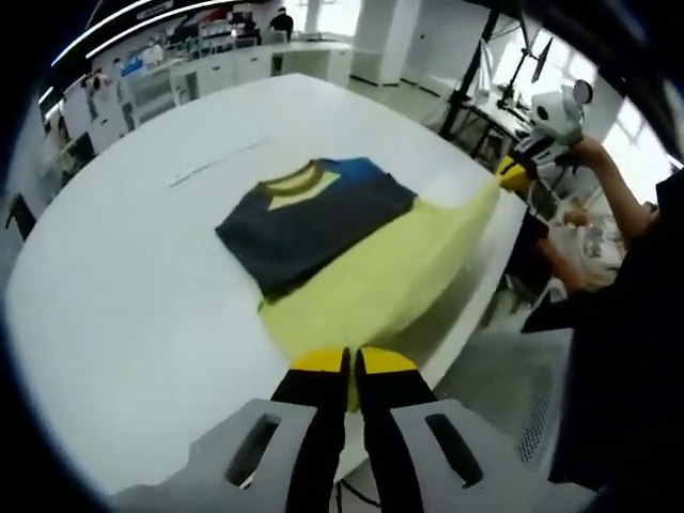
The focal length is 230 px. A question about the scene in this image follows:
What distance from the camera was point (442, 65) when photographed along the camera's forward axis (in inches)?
123.76

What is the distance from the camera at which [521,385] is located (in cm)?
16.5

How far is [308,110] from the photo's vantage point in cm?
59.5

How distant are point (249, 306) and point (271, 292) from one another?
36 millimetres

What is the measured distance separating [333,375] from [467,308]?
0.299 metres

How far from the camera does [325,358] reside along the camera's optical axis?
0.098 metres

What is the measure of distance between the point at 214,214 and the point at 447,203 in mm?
450

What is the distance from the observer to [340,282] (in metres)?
0.289

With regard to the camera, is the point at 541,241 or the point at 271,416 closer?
the point at 271,416

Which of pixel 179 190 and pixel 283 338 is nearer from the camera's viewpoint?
pixel 283 338

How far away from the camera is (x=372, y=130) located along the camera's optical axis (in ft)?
1.866

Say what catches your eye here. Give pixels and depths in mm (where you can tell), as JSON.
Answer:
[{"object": "white table", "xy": [128, 278]}, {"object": "shirt", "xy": [320, 219], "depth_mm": 348}]

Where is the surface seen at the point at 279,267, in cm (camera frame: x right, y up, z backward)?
(-9.6, -2.2, -29.2)

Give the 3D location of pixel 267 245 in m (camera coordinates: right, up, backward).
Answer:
(-0.118, 0.008, -0.303)

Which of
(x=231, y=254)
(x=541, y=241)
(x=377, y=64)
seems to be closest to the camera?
(x=231, y=254)

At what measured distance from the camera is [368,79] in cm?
329.3

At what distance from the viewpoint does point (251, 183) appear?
1.261 feet

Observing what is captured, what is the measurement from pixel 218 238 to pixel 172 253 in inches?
3.44
